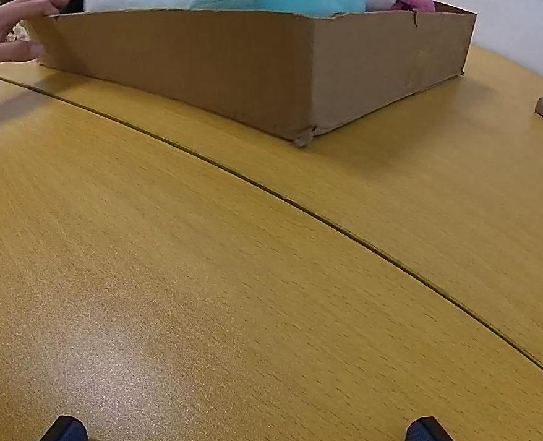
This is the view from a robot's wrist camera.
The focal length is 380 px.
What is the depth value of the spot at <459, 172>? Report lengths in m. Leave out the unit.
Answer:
0.228
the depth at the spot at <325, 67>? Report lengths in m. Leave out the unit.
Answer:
0.198
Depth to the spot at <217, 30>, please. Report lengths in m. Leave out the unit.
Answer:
0.209
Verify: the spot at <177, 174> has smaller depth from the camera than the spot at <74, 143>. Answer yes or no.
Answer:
Yes.
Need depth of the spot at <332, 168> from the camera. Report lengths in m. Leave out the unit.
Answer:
0.216
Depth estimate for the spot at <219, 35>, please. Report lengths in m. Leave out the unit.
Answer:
0.211
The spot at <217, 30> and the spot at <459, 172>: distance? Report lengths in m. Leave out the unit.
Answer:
0.173
